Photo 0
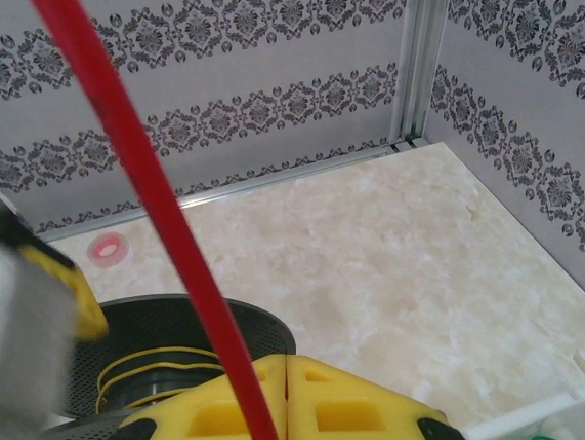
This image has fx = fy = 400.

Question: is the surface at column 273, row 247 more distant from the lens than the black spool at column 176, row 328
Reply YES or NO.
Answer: YES.

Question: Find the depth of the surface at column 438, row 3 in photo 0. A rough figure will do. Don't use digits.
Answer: Twenty-one inches.

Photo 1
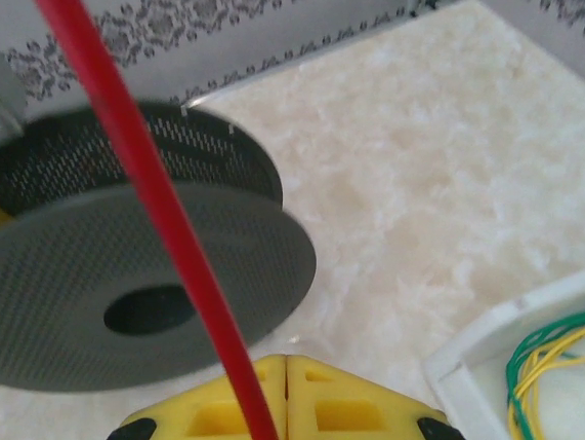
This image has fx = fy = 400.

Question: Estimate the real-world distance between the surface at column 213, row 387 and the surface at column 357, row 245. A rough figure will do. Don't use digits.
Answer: Eleven inches.

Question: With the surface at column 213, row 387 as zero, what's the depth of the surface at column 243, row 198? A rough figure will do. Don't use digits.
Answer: Four inches.

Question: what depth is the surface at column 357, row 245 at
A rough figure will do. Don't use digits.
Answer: Fourteen inches.

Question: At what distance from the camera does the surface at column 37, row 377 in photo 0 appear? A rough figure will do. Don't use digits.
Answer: Four inches.

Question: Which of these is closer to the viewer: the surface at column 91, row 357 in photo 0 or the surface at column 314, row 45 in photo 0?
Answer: The surface at column 91, row 357 in photo 0.

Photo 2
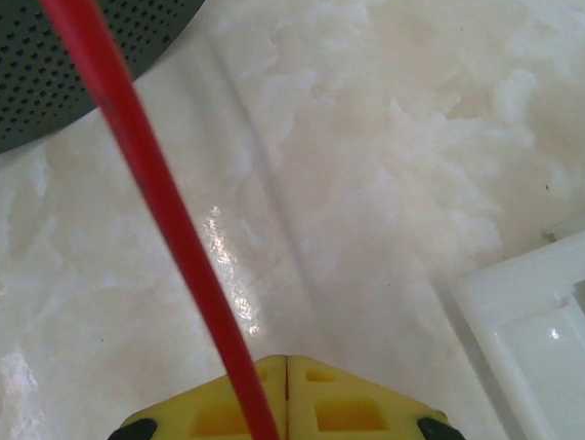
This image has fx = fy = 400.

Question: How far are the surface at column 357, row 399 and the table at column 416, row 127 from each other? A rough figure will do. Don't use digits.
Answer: Five inches.

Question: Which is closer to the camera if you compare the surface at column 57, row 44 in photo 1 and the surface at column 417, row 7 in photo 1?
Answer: The surface at column 57, row 44 in photo 1.

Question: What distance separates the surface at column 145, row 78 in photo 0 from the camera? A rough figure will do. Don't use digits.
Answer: Twenty inches.

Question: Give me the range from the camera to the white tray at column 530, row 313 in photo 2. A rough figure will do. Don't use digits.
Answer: Four inches.

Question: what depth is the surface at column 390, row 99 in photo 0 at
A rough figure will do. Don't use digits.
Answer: Twenty-six inches.

